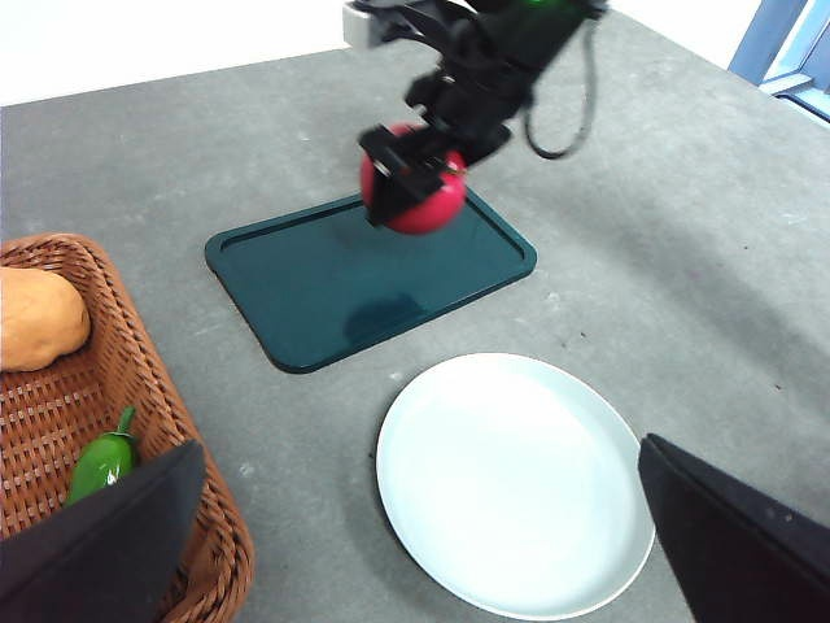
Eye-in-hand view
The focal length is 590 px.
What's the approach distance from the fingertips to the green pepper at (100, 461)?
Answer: around 0.169 meters
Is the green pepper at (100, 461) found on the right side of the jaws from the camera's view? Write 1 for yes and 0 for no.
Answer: 0
